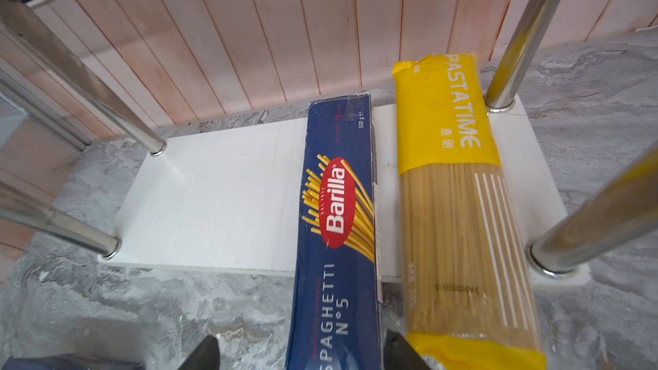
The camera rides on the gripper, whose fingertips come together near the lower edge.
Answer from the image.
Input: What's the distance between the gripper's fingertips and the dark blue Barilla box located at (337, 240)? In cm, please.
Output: 11
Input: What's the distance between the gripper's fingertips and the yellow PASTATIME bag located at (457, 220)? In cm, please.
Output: 16
